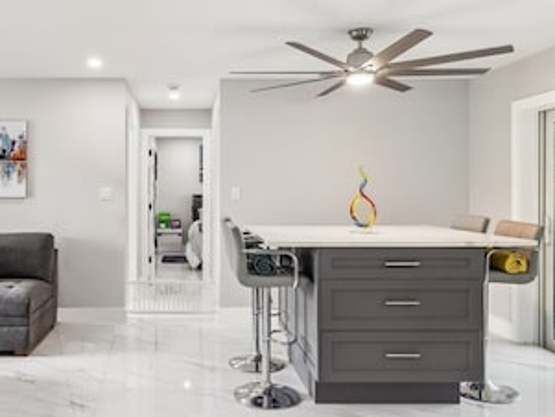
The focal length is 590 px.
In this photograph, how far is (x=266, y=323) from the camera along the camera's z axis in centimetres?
350

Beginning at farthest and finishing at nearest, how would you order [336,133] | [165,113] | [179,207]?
1. [179,207]
2. [165,113]
3. [336,133]

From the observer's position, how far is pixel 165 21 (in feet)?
12.0

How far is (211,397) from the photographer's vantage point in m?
3.50

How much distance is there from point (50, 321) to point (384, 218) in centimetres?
324

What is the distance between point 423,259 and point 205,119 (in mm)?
4747

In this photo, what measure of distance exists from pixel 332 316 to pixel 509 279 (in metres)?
1.14

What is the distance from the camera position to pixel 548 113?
505 cm

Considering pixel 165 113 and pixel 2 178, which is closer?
pixel 2 178

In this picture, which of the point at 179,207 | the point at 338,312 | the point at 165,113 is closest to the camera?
the point at 338,312

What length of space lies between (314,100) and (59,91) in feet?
8.00

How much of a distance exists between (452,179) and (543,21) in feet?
7.11

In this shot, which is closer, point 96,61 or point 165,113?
point 96,61

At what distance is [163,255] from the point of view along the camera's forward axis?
399 inches

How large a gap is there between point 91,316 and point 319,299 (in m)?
2.86

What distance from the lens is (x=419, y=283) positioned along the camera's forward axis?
11.6ft

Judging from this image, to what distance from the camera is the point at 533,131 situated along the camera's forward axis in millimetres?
5154

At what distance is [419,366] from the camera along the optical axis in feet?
11.6

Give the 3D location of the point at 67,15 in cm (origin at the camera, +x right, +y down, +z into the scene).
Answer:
(-130, -120, 344)

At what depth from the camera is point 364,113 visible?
19.1 ft

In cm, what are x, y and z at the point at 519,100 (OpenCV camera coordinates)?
(193, -89, 514)

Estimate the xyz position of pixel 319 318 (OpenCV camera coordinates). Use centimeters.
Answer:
(22, 62, 344)

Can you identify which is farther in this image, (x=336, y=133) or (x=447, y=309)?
(x=336, y=133)
